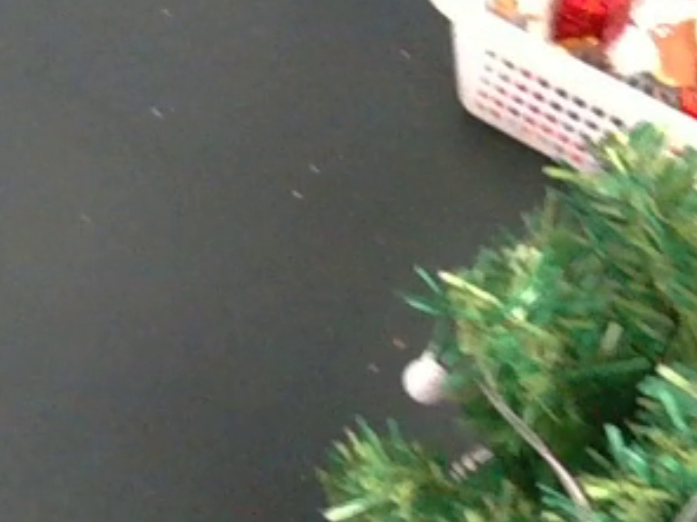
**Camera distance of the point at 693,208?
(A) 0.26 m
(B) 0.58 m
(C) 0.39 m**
A

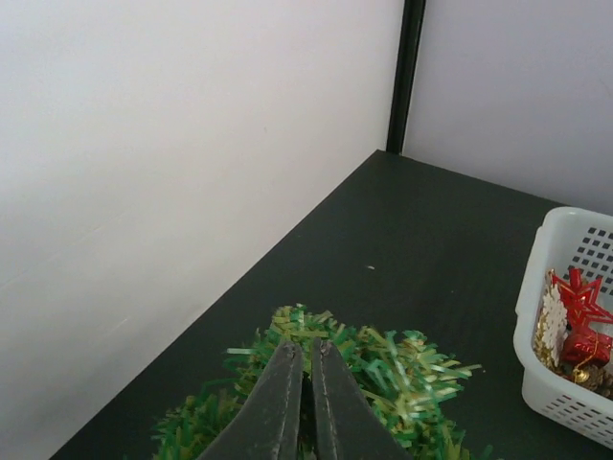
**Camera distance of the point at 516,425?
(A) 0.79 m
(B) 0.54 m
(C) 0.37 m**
C

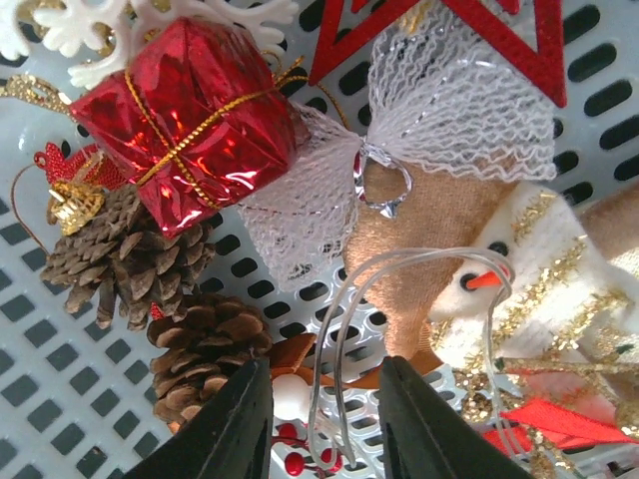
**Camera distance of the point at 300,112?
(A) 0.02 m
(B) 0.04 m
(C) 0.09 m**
C

